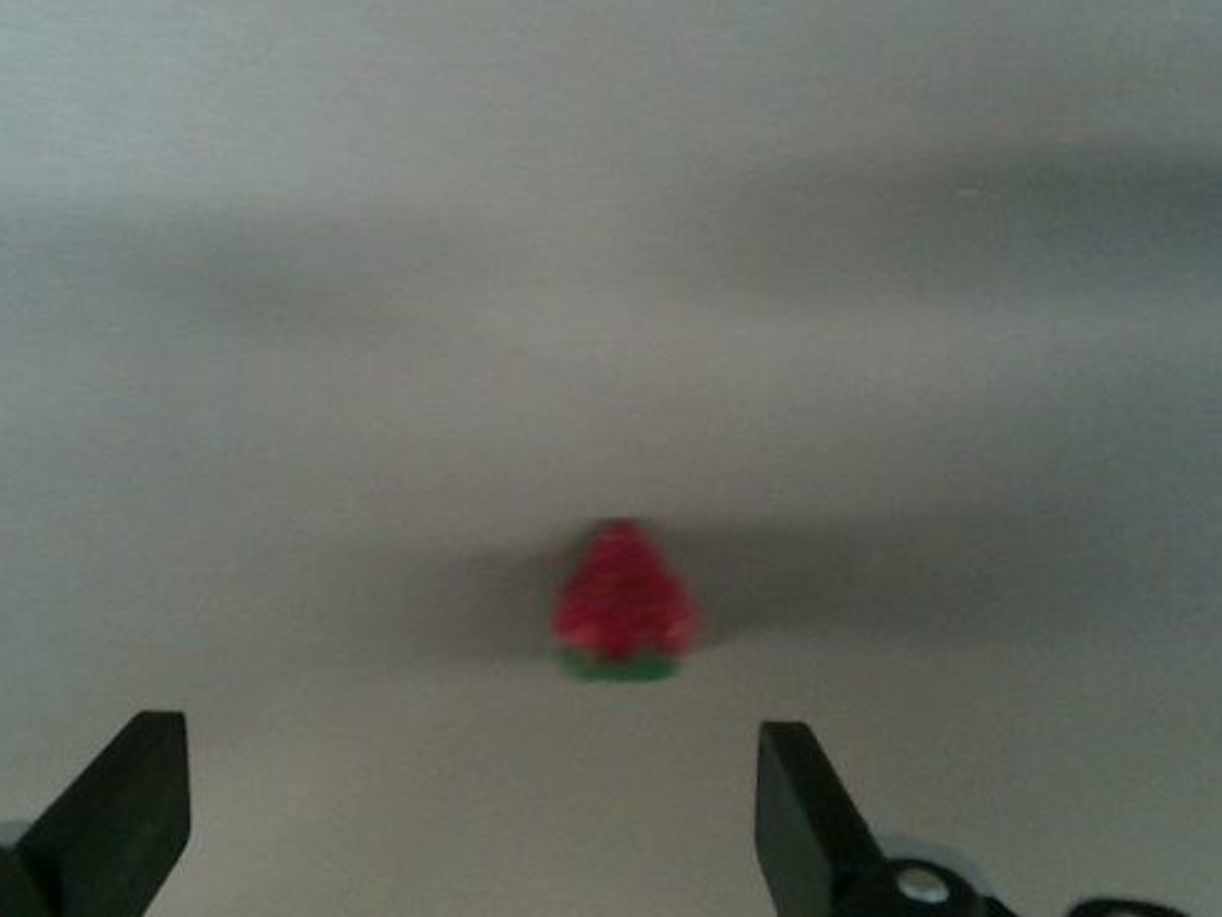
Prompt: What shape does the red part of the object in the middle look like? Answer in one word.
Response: Triangle

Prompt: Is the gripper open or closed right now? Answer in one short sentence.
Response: The gripper is open.

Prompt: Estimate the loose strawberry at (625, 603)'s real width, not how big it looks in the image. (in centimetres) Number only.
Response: 3.3

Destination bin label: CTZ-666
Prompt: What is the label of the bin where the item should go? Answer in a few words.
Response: CTZ-666

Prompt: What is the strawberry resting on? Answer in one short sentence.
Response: The strawberry is on a plain grey surface.

